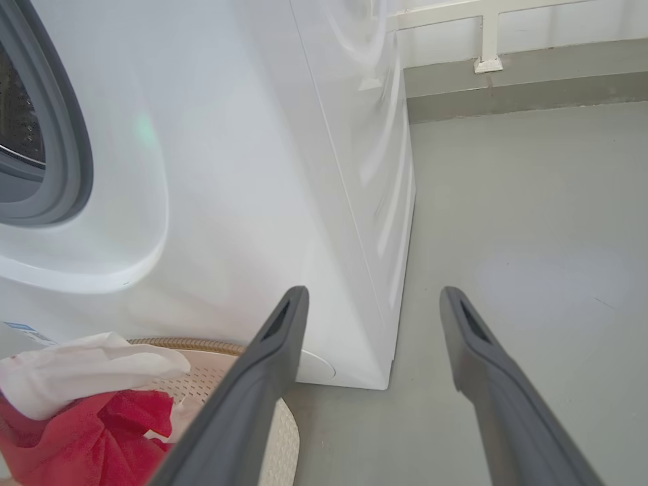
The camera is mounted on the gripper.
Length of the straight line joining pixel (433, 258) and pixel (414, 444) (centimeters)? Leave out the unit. 30.9
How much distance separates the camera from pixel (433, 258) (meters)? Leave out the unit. 0.568
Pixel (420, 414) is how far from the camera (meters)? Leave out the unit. 0.384
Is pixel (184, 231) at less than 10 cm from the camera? no
